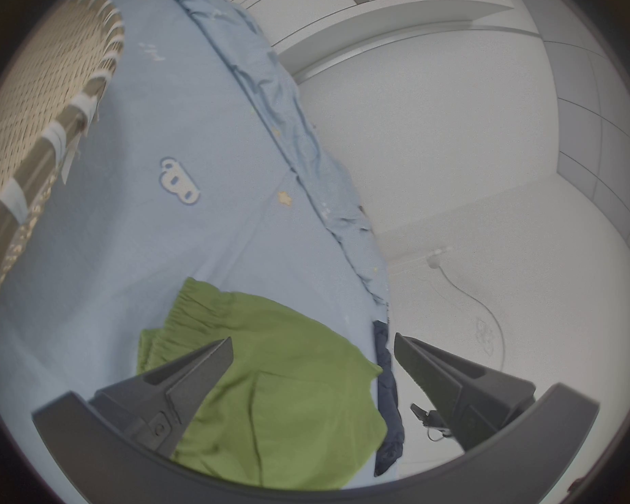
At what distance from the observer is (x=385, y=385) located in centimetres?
48.6

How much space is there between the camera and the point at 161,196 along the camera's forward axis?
118 millimetres

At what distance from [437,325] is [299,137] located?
3.789 ft

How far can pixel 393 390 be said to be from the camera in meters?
0.478

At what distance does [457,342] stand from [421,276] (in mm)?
529

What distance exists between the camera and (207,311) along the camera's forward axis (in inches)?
3.66

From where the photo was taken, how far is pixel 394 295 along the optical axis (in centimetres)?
117.7

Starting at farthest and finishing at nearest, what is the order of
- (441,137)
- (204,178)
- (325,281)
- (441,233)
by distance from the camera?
1. (441,233)
2. (441,137)
3. (325,281)
4. (204,178)

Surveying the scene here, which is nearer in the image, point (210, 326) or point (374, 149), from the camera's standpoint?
point (210, 326)

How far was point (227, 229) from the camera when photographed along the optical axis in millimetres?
179

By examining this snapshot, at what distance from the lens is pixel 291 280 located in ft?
0.865

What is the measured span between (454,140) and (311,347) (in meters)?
1.785

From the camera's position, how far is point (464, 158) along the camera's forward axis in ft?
3.762

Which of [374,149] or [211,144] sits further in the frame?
[374,149]

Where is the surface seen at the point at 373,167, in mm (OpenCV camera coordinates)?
(484, -708, 1348)

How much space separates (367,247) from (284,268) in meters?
0.485

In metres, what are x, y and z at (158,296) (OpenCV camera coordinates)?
(-0.113, 0.032, 0.099)

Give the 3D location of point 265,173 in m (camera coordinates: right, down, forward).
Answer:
(-0.084, -0.135, 0.282)

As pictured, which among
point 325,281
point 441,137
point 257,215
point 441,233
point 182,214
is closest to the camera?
point 182,214

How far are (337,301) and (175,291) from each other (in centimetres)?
33.7

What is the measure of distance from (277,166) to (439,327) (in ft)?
3.752

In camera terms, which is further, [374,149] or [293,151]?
[374,149]

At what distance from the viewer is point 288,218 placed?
0.312 meters
